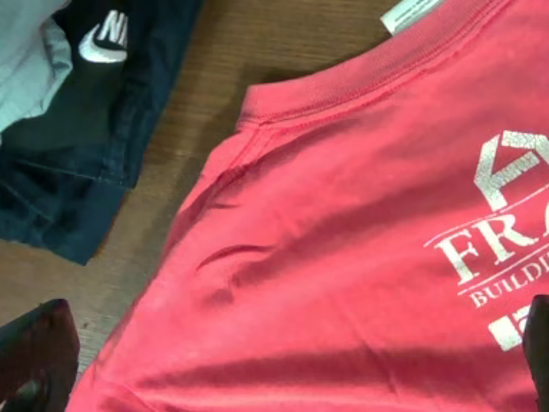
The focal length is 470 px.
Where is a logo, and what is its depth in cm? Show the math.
Position in the image: (113, 30)
Opposite edges: (85, 36), (126, 36)
Size in pixels = 126 - 85 = 41 px
Actual size ≈ 1.7 cm
Distance from the camera = focal length · actual size / size in pixels = 470 · 1.7 / 41 = 19.5 cm
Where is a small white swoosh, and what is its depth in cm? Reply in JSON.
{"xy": [95, 55], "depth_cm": 20.4}
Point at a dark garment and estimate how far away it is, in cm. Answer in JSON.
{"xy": [63, 186], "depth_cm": 23.5}
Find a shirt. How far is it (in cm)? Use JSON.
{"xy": [511, 162], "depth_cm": 21.4}
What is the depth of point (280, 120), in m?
0.227
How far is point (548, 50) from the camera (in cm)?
20.9
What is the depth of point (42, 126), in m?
0.211
